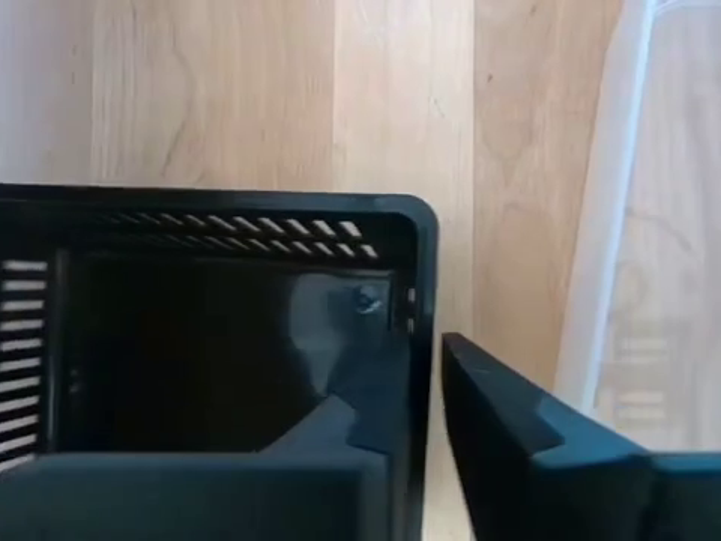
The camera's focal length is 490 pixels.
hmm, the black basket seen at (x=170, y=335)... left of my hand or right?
left

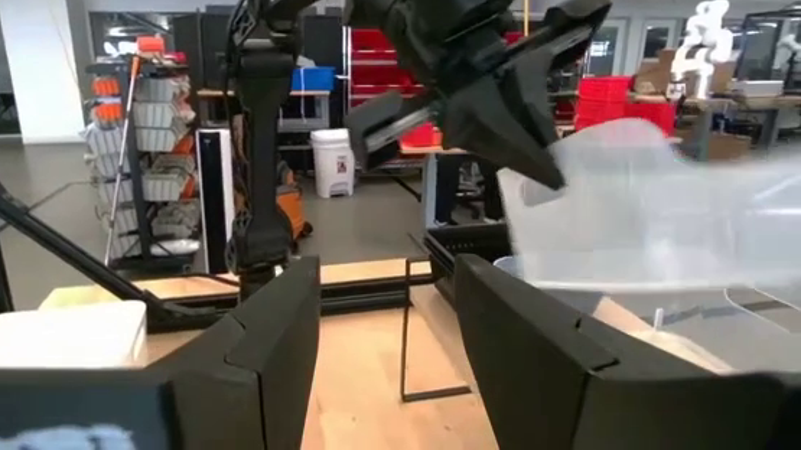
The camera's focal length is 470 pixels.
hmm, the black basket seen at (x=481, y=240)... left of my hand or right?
right

